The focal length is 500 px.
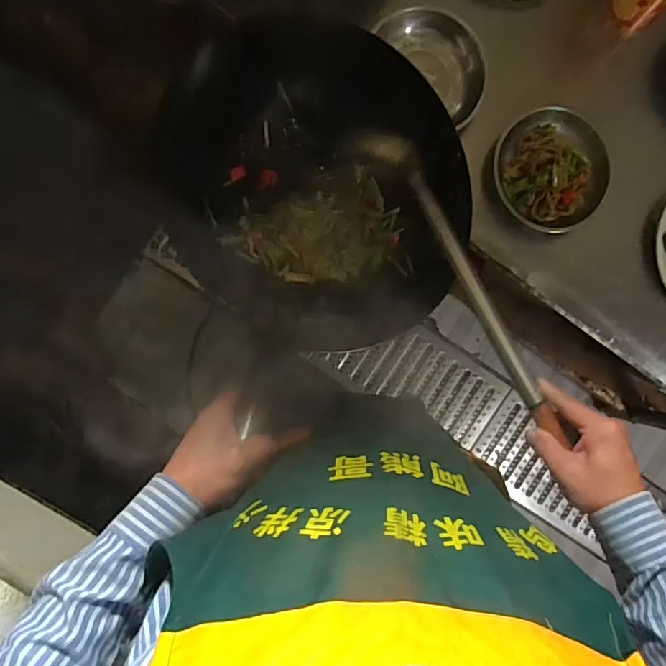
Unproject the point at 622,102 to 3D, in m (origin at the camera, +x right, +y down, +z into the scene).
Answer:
(0.490, -0.386, 0.850)

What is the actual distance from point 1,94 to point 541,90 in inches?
66.28

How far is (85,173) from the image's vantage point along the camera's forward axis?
1.930 m

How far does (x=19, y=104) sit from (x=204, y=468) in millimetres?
1821

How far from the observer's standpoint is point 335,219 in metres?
0.702

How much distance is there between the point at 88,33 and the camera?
1.784 metres

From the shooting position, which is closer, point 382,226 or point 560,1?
point 382,226

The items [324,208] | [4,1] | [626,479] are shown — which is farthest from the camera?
[4,1]

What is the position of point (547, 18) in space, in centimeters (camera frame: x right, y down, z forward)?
(33.9, -48.8, 81.2)

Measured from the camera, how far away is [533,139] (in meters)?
0.771

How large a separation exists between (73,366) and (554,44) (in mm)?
1645

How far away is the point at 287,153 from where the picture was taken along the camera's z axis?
0.710 metres

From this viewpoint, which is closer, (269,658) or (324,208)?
(269,658)

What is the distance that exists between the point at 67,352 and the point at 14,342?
145mm

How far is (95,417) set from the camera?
1.795 m

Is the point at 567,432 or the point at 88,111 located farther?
the point at 88,111

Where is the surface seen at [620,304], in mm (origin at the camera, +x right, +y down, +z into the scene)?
(490, -48, 826)

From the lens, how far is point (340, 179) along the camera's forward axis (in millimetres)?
731

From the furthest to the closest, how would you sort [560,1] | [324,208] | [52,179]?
[52,179] > [560,1] > [324,208]

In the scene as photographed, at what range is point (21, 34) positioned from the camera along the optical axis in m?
1.727

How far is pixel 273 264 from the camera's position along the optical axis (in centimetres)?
67.7

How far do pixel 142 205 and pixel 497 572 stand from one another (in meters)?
1.992

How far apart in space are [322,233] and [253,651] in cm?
53.4
